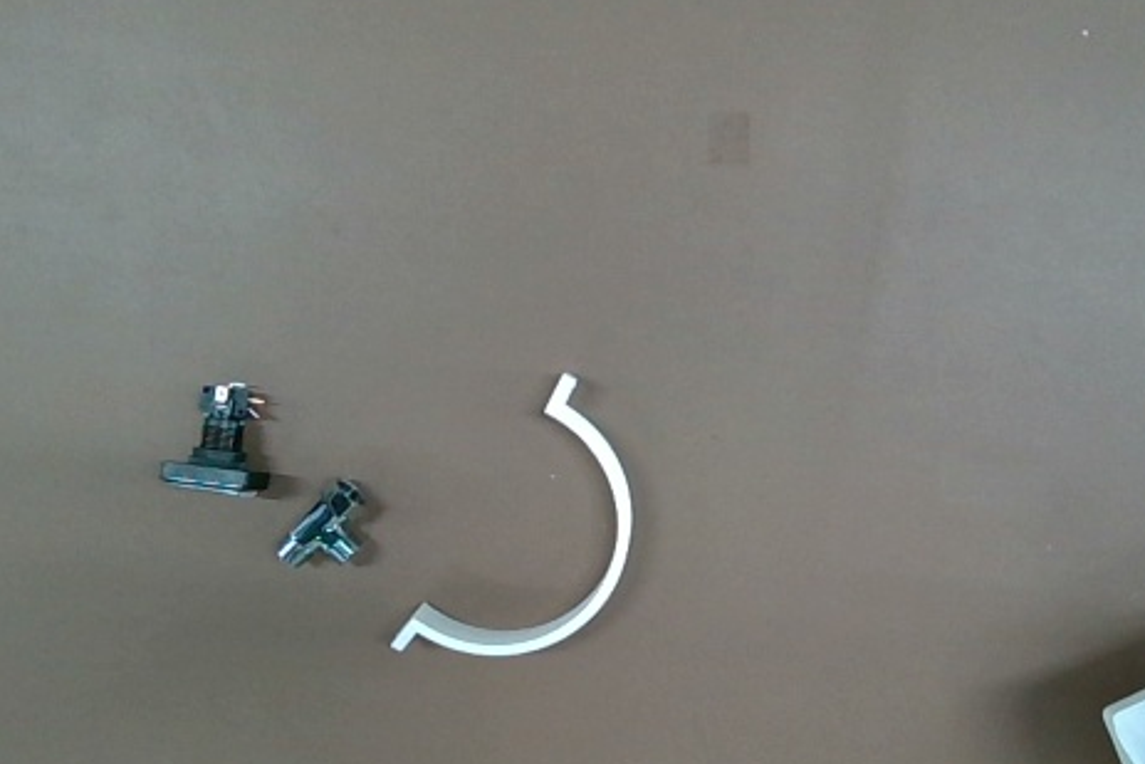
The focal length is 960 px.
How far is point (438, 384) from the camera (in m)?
0.576
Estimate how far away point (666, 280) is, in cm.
57.0
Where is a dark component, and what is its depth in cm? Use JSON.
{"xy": [218, 466], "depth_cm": 56.2}
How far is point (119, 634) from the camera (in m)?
0.593
